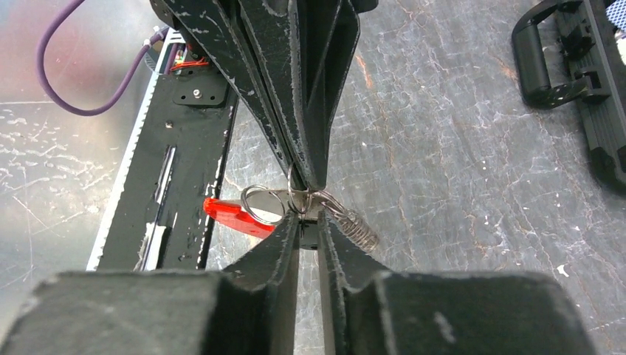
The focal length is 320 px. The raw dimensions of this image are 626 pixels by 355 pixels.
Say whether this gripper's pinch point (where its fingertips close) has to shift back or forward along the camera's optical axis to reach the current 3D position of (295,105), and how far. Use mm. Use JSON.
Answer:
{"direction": "back", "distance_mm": 36}

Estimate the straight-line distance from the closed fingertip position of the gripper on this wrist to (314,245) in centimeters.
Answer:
1.5

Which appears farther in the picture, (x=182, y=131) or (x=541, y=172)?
(x=182, y=131)

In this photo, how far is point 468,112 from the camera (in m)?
0.370

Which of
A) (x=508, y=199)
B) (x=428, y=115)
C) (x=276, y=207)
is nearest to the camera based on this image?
(x=276, y=207)

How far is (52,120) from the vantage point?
0.427m

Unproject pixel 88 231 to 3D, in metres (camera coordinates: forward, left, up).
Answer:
(0.361, 0.255, -0.061)

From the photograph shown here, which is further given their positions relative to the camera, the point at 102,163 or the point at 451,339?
the point at 102,163

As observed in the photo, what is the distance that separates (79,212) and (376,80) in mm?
390

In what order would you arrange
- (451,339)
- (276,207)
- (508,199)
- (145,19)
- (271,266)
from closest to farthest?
(451,339), (271,266), (276,207), (508,199), (145,19)

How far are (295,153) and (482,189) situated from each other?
0.916 ft

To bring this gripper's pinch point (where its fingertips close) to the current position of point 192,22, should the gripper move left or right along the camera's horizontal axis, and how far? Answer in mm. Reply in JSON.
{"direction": "left", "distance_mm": 37}

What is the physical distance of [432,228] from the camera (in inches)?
12.79

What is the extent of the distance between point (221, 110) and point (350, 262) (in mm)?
361

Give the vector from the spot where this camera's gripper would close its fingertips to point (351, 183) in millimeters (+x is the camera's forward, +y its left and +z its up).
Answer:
(203, -45, 11)

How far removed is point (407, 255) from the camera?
0.318m

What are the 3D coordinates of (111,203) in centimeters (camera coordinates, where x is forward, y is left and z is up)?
(37.1, 23.4, -2.9)

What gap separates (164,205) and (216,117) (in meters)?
0.123

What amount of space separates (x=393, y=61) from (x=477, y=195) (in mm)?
195

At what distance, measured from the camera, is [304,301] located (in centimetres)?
31.2

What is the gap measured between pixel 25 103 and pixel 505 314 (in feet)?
1.971

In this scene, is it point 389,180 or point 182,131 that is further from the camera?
point 182,131

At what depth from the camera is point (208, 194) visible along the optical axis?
365 mm

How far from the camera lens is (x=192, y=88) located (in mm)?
413

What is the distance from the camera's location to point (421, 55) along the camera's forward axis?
15.98 inches

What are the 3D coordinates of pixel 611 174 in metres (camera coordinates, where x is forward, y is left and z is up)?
(0.294, -0.279, 0.004)

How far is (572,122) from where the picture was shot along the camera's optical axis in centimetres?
35.1
